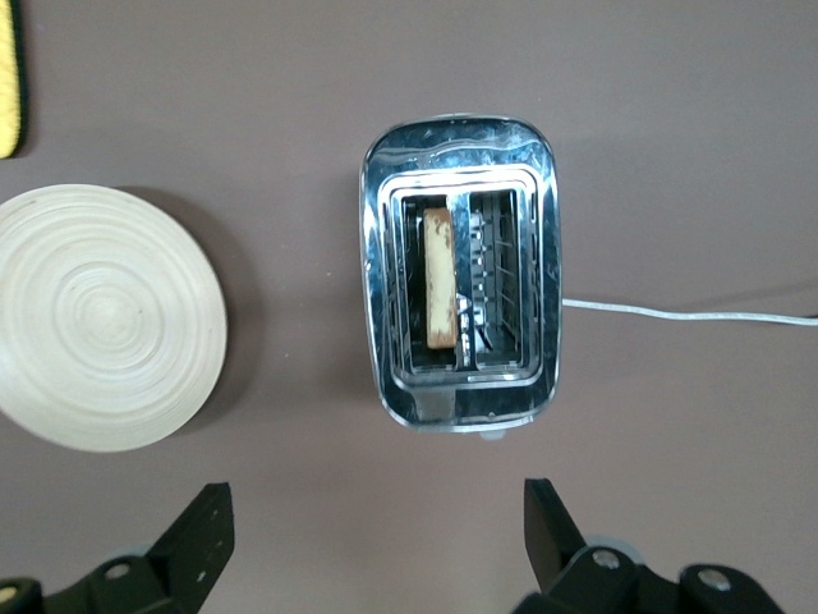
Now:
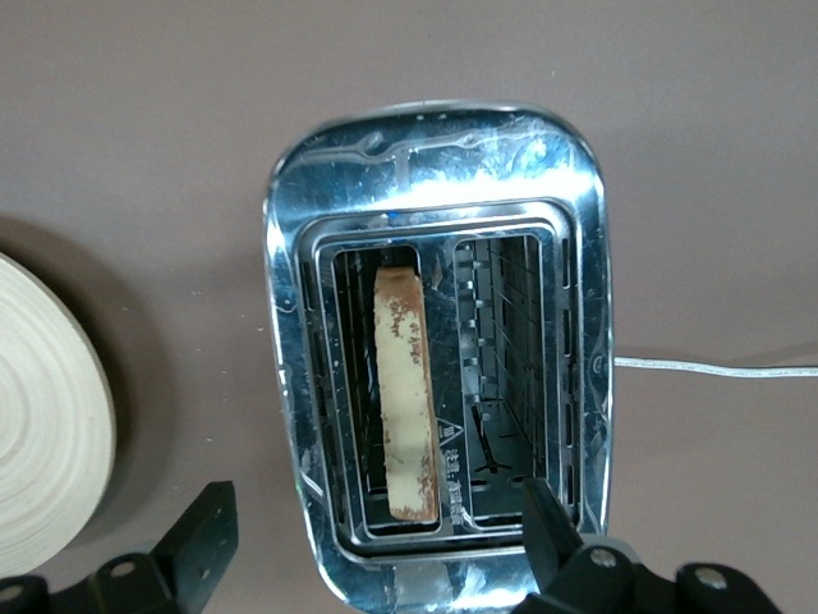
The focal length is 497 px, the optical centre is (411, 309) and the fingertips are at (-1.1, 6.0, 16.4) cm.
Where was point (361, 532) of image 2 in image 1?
[408, 369]
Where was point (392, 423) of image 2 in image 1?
[434, 278]
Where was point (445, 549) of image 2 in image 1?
[458, 382]
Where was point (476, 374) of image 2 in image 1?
[481, 295]
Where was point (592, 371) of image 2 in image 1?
[548, 272]
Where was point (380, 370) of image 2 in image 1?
[427, 253]
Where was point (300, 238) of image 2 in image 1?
[382, 188]
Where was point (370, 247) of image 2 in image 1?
[421, 194]
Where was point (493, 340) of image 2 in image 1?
[493, 272]
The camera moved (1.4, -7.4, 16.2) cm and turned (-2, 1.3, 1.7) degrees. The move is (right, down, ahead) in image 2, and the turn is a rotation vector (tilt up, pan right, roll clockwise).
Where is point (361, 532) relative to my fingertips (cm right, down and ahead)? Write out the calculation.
In image 1: (408, 369)
Lens distortion: small
With the camera's turn undone = (408, 369) rotated by (2, -1.3, -1.7) degrees = (398, 352)
Disparity in y = 352 − 532 = -180 px
Pixels from centre = 352 − 309 = 43 px
Depth = (focal length × move down − pixels from centre × move ahead) ÷ disparity = (497 × (-7.4) − 43 × 16.2) ÷ (-180) = (-3677.8 − 696.6) ÷ (-180) = -4374.4 ÷ (-180) = 24.3 cm
Right of the camera = (x − centre x) × depth ÷ focal length = (361 − 411) × 24.3 ÷ 497 = -2.4 cm
Down from the camera = (y − centre y) × depth ÷ focal length = (532 − 309) × 24.3 ÷ 497 = 10.9 cm
Offset = (right, down, depth) − fingertips = (-2.4, 10.9, 24.3) − (-1.1, 6.0, 16.4) = (-1.3, 4.9, 7.9) cm
If I closed now, would that point be between the fingertips? no
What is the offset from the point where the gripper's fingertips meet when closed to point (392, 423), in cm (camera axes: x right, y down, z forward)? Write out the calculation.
In image 1: (434, 278)
Lens distortion: small
With the camera's turn undone = (434, 278) rotated by (2, -1.3, -1.7) degrees = (422, 260)
Disparity in y = 260 − 423 = -163 px
Pixels from centre = 260 − 309 = -49 px
Depth = (focal length × move down − pixels from centre × move ahead) ÷ disparity = (497 × (-7.4) − (-49) × 16.2) ÷ (-163) = (-3677.8 − (-793.8)) ÷ (-163) = -2884 ÷ (-163) = 17.7 cm
Right of the camera = (x − centre x) × depth ÷ focal length = (392 − 411) × 17.7 ÷ 497 = -0.7 cm
Down from the camera = (y − centre y) × depth ÷ focal length = (423 − 309) × 17.7 ÷ 497 = 4.1 cm
Offset = (right, down, depth) − fingertips = (-0.7, 4.1, 17.7) − (-1.1, 6.0, 16.4) = (0.4, -1.9, 1.3) cm
If I closed now, would that point be between the fingertips? no
